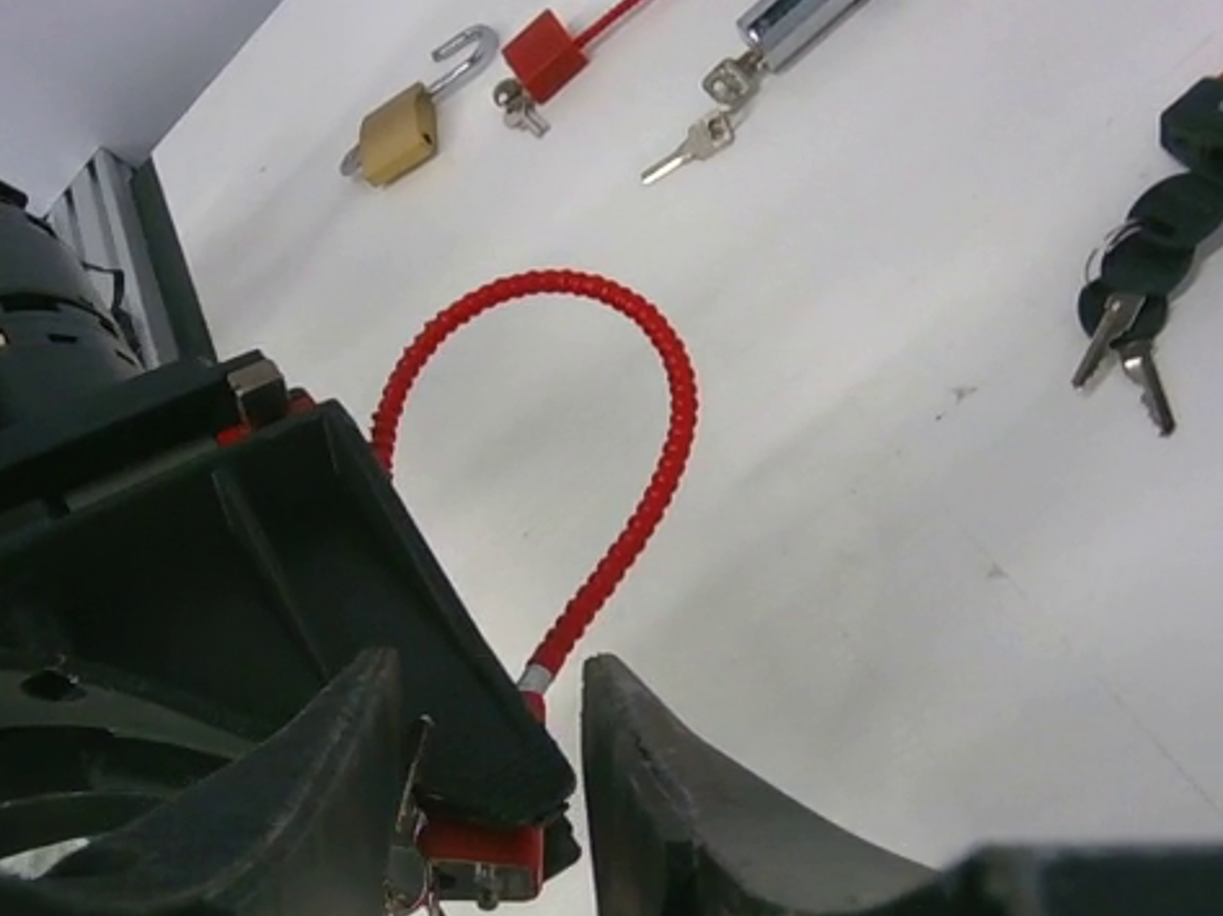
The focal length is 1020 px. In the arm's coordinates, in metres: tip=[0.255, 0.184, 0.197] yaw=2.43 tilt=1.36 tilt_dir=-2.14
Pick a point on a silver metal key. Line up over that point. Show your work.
Silver metal key: pixel (1120, 314)
Going straight down, the gripper lands at: (523, 687)
Offset right in the image ≈ 0.095 m
Offset up in the image ≈ 0.138 m
Image right, in the arm's axes = (cos(yaw), sin(yaw)) = (cos(2.43), sin(2.43)) = (-0.757, 0.653)
Image up, in the arm's axes = (-sin(yaw), cos(yaw)) = (-0.653, -0.757)
Move = offset right × image right + offset up × image up = 0.095 × (-0.757, 0.653) + 0.138 × (-0.653, -0.757) = (-0.162, -0.042) m
New position = tip + move = (0.255, 0.184) + (-0.162, -0.042) = (0.093, 0.142) m
Distance to move = √((-0.162)² + (-0.042)²) = 0.167 m
Lined up already (within 0.02 m)? 0.167 ≥ 0.02, so no
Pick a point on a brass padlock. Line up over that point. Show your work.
Brass padlock: pixel (402, 128)
Going straight down, the gripper lands at: (523, 687)
Offset right in the image ≈ -0.176 m
Offset up in the image ≈ 0.372 m
Image right, in the arm's axes = (cos(yaw), sin(yaw)) = (cos(2.43), sin(2.43)) = (-0.757, 0.653)
Image up, in the arm's axes = (-sin(yaw), cos(yaw)) = (-0.653, -0.757)
Move = offset right × image right + offset up × image up = -0.176 × (-0.757, 0.653) + 0.372 × (-0.653, -0.757) = (-0.110, -0.397) m
New position = tip + move = (0.255, 0.184) + (-0.110, -0.397) = (0.145, -0.213) m
Distance to move = √((-0.110)² + (-0.397)²) = 0.412 m
Lined up already (within 0.02 m)? 0.412 ≥ 0.02, so no
